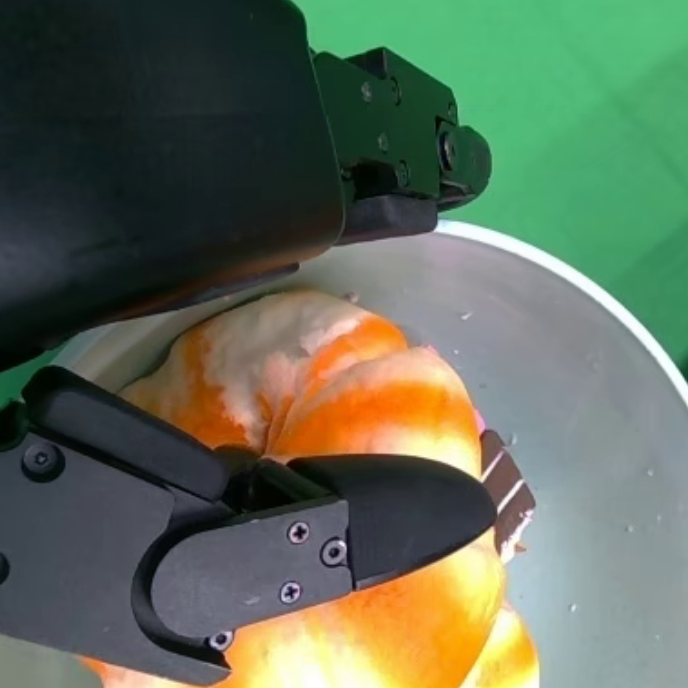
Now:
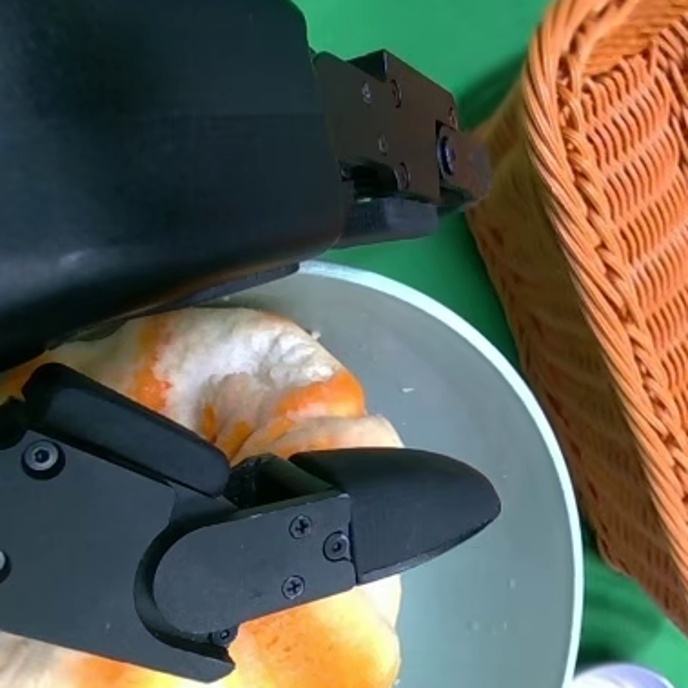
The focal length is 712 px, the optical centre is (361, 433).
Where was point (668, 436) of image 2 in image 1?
out of view
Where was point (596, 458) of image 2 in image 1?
out of view
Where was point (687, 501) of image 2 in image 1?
out of view
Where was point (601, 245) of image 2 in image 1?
out of view
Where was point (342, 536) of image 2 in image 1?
moved
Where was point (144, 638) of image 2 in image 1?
on the gripper
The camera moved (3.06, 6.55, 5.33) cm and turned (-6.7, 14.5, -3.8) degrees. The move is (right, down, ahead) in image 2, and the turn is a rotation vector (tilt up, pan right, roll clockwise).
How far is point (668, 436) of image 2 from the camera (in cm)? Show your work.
Match in image 1: out of view, so can't triangulate
Depth by eye ≈ 23.6 cm
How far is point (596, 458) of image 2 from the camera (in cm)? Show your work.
Match in image 1: out of view, so can't triangulate
Depth by eye ≈ 30.2 cm
